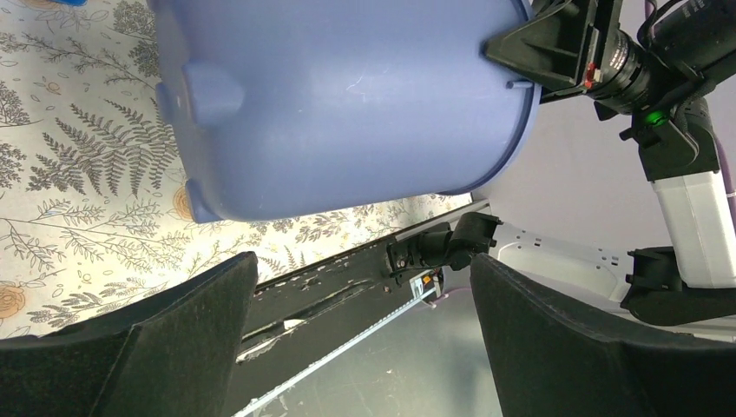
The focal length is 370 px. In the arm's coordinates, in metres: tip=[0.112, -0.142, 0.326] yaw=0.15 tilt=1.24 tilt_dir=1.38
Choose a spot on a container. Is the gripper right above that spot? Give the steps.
Container: at (338, 106)
Where the gripper would land: (142, 282)
Gap right in the picture: about 0.035 m
Gap up in the picture: about 0.105 m
Picture right, in the arm's axes = (cos(yaw), sin(yaw)) = (cos(0.15), sin(0.15)) = (0.989, 0.149)
Picture up, in the arm's axes = (-sin(yaw), cos(yaw)) = (-0.149, 0.989)
Move = gap right * picture right + gap up * picture up = 0.035 * (0.989, 0.149) + 0.105 * (-0.149, 0.989) = (0.019, 0.109) m
New position = tip + move = (0.112, -0.142) + (0.019, 0.109) = (0.131, -0.033) m
Distance to move = sqrt(0.019^2 + 0.109^2) = 0.111 m
Lined up (within 0.02 m)? 0.111 >= 0.02, so no
